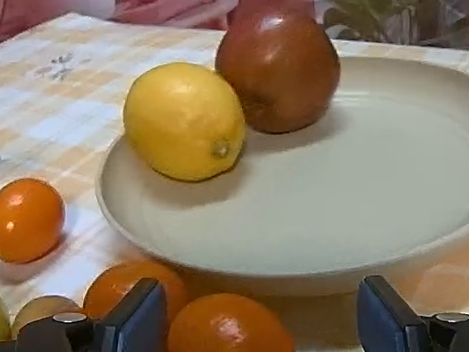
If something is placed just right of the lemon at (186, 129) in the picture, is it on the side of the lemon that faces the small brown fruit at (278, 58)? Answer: yes
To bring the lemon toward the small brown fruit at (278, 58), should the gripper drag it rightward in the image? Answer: yes
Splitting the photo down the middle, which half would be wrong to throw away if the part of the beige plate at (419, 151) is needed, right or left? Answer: right
